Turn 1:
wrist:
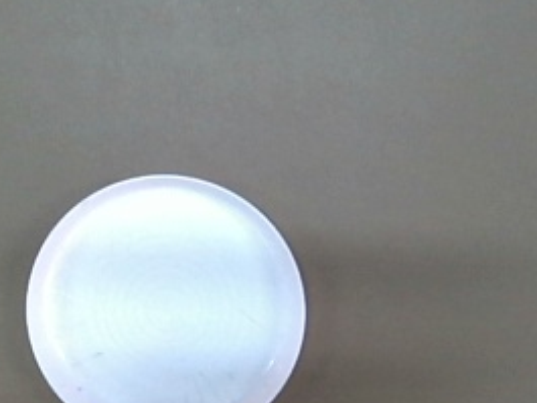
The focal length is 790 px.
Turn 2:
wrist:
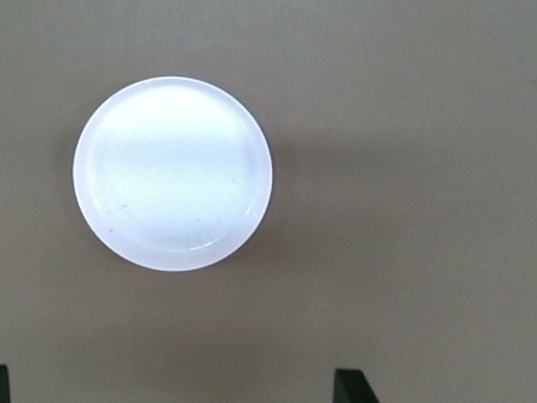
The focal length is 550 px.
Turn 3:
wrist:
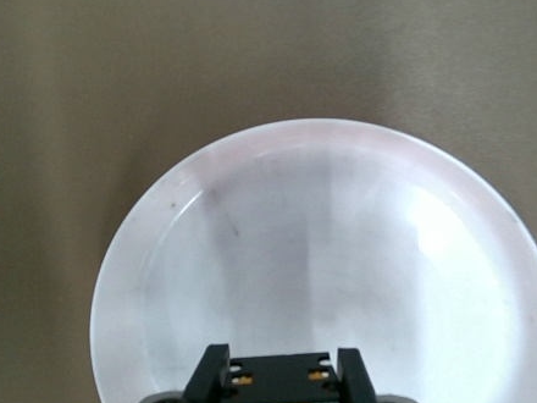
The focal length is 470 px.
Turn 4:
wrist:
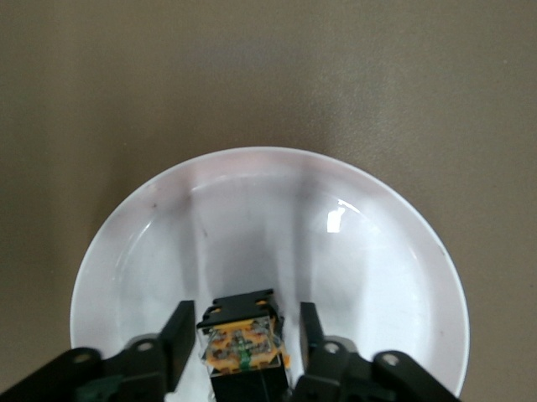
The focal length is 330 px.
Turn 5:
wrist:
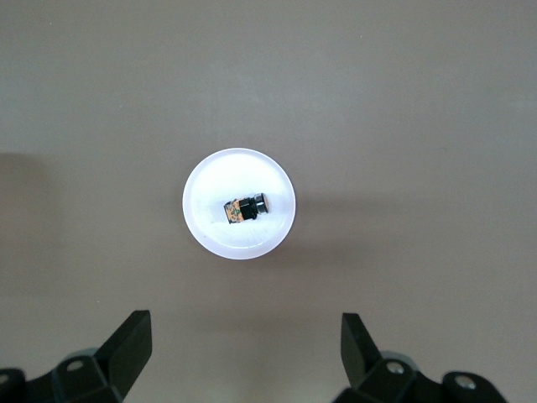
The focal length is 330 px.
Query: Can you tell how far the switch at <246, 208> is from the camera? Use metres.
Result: approx. 0.519 m
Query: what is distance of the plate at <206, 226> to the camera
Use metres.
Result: approx. 0.553 m
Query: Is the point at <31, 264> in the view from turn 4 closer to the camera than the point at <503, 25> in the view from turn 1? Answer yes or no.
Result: yes
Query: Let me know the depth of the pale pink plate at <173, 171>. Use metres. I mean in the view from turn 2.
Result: approx. 0.519 m
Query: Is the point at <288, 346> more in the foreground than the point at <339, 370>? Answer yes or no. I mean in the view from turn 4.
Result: no
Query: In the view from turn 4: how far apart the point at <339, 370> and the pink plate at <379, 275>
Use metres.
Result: approx. 0.064 m
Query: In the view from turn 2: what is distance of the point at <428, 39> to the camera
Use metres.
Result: approx. 0.515 m
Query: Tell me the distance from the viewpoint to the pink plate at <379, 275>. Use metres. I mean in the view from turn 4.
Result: approx. 0.156 m
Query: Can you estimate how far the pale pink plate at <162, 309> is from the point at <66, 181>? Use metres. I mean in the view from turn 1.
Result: approx. 0.108 m
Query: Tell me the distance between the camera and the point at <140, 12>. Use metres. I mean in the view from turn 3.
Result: approx. 0.192 m
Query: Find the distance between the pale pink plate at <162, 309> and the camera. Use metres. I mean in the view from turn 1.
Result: approx. 0.527 m
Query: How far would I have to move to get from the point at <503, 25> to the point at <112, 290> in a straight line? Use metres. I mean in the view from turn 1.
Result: approx. 0.312 m
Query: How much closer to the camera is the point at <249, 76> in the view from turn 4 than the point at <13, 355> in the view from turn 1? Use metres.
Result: 0.379 m
